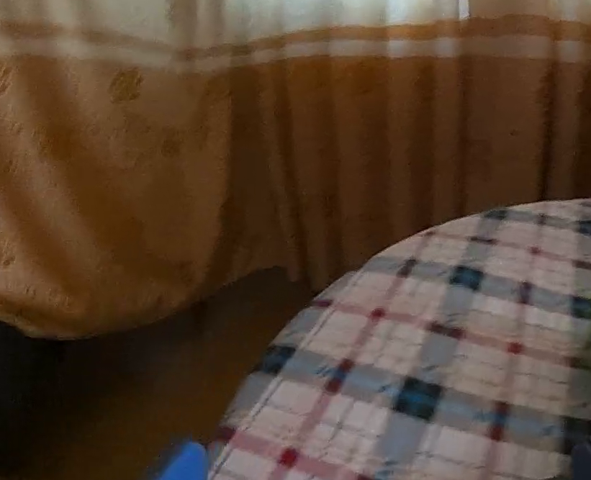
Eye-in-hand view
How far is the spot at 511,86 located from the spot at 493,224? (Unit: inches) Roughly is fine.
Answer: ~14 in
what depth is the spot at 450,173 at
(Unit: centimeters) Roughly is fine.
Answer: ~74 cm
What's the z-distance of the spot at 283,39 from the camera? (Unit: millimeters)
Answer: ~1000 mm
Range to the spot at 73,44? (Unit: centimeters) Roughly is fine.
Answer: ~77 cm
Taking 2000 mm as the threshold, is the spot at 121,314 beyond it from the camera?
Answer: no
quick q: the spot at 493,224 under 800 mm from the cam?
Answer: yes
